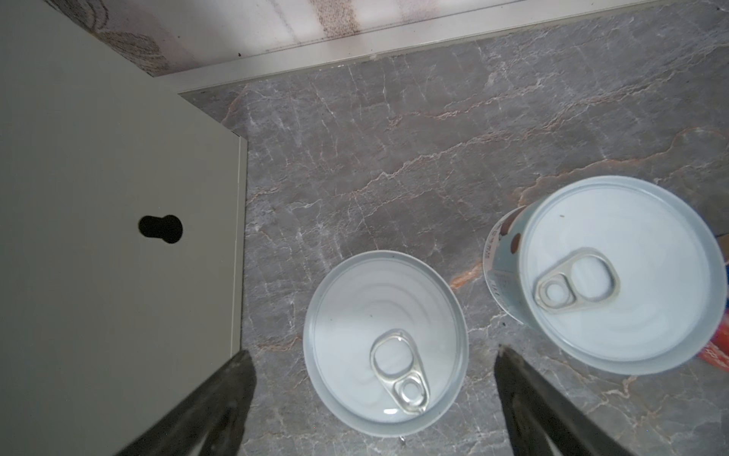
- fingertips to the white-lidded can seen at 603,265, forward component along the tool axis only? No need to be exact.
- 3 centimetres.
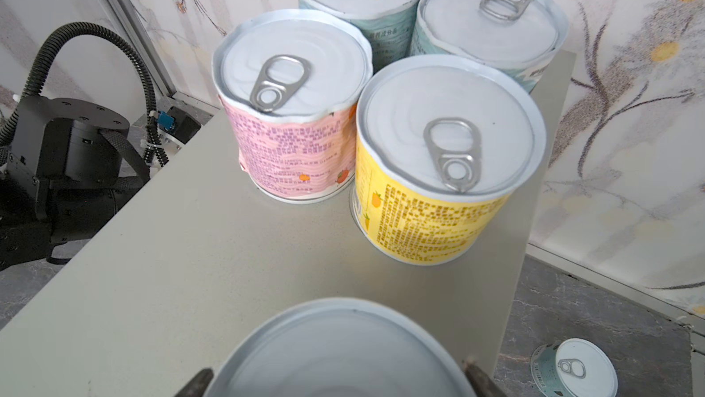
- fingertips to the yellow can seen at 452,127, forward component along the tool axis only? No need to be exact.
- 6 centimetres.
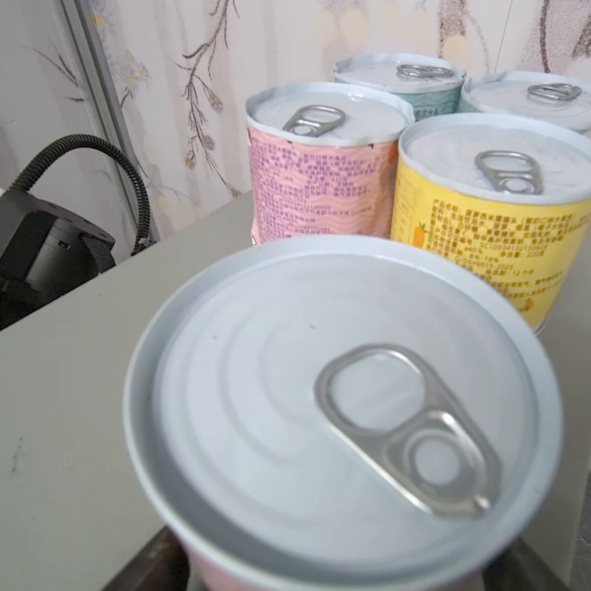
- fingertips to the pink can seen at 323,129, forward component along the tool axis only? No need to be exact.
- 11 centimetres.
